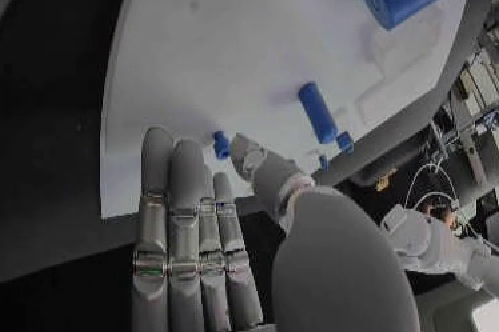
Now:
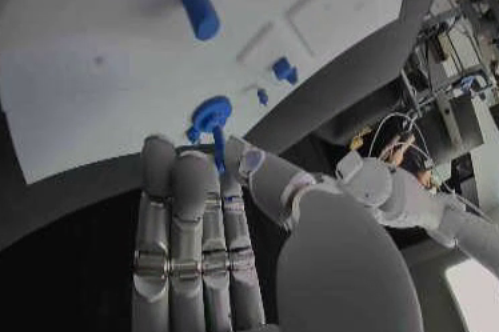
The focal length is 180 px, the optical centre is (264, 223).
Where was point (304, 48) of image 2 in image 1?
[361, 121]
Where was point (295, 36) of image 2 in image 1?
[358, 114]
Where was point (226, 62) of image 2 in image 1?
[303, 136]
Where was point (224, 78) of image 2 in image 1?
[298, 147]
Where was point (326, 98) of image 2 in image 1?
[366, 152]
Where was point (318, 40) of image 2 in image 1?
[373, 115]
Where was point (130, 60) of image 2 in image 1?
[236, 133]
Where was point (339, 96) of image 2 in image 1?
[377, 149]
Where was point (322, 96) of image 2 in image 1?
[363, 151]
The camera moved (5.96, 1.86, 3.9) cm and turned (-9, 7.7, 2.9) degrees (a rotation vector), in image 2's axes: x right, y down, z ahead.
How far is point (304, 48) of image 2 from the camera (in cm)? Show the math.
Match in image 1: (361, 121)
Lens distortion: too large to triangulate
Estimated depth ≈ 20.2 cm
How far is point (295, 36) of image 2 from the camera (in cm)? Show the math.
Match in image 1: (358, 114)
Lens distortion: too large to triangulate
Estimated depth ≈ 17.4 cm
